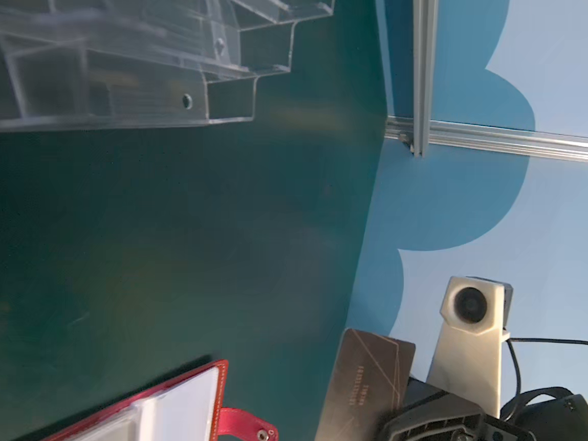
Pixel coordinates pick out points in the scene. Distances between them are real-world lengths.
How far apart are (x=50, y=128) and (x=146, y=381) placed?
12.9 cm

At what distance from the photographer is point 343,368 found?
148mm

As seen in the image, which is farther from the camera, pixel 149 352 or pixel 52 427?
pixel 149 352

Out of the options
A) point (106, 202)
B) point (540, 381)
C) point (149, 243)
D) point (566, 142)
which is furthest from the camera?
point (566, 142)

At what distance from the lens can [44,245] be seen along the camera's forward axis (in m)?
0.15

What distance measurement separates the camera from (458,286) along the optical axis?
196 mm

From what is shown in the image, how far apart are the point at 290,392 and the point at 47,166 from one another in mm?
366

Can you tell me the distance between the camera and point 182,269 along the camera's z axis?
0.712 feet

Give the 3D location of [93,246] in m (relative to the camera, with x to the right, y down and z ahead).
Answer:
(-0.083, 0.012, 0.166)

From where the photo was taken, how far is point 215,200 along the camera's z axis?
0.23 m

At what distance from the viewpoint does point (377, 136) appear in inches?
25.49

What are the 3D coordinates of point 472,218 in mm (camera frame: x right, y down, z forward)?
(364, -4, 646)

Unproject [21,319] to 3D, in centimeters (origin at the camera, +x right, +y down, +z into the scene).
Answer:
(-9.6, 3.5, 14.4)

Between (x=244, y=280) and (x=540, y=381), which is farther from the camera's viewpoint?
(x=540, y=381)

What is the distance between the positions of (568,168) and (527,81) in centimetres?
20.4

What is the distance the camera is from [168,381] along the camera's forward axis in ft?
0.72

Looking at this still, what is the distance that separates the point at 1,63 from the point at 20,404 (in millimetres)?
112

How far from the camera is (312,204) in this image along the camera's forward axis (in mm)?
394

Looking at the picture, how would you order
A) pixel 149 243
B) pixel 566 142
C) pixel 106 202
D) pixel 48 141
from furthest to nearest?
pixel 566 142 → pixel 149 243 → pixel 106 202 → pixel 48 141

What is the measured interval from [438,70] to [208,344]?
0.57 m

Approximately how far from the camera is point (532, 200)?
0.61 metres

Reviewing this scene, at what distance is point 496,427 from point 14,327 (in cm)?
22.5

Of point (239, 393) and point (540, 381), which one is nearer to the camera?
point (239, 393)
